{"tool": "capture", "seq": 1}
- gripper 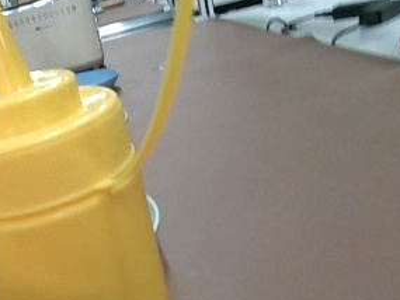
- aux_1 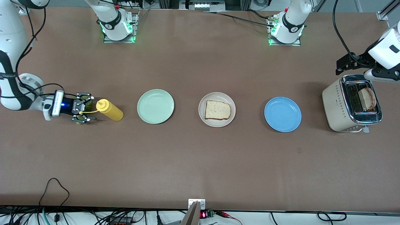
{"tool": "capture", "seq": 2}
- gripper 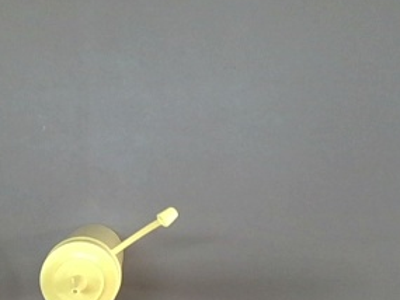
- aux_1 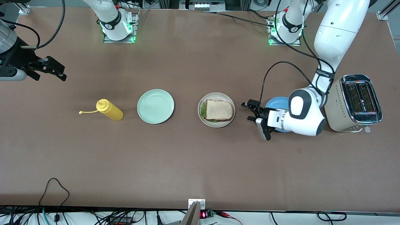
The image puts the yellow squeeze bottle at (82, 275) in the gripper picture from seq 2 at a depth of 15.5 in.
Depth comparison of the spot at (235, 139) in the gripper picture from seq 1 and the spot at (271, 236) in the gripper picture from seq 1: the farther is the spot at (235, 139) in the gripper picture from seq 1.
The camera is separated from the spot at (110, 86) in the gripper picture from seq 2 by 22.7 in.
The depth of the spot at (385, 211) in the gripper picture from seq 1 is 16.1 in.
